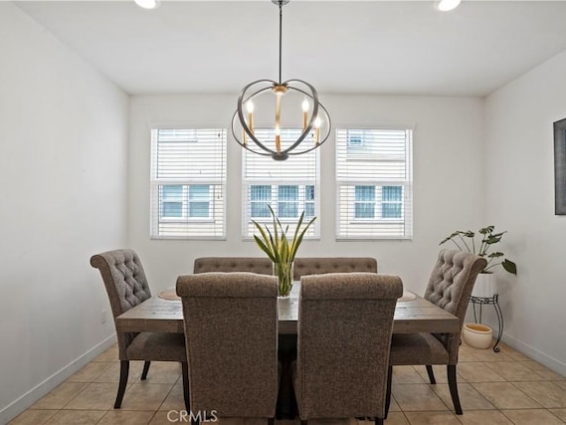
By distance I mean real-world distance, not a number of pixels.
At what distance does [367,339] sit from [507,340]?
267cm

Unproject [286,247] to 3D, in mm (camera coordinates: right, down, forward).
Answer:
(30, 243, 2393)

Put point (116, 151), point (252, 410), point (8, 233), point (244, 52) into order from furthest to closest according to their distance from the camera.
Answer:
point (116, 151)
point (244, 52)
point (8, 233)
point (252, 410)

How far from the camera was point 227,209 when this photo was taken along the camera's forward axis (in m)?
3.87

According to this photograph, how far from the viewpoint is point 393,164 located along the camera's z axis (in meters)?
3.91

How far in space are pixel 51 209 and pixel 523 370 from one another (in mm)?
4062

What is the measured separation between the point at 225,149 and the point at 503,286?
130 inches

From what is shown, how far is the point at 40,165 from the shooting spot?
2.54 meters

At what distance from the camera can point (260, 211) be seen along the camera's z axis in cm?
390

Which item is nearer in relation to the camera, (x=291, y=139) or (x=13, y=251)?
(x=13, y=251)

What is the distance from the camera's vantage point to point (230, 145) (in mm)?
3895

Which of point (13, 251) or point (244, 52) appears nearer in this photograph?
point (13, 251)

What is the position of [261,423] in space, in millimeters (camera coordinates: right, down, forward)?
(-135, 1319, 2149)

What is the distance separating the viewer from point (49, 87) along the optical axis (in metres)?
2.65

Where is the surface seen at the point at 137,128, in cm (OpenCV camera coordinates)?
(-164, -95, 394)

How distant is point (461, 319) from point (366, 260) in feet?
3.47

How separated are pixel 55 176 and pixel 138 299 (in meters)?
1.16

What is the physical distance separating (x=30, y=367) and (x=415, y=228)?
3.66 meters

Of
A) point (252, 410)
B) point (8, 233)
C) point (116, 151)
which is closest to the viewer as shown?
point (252, 410)

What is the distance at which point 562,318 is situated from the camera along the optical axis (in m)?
2.80

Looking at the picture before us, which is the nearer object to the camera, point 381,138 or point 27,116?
point 27,116

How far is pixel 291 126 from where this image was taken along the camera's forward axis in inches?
151

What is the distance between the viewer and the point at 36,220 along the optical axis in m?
2.50
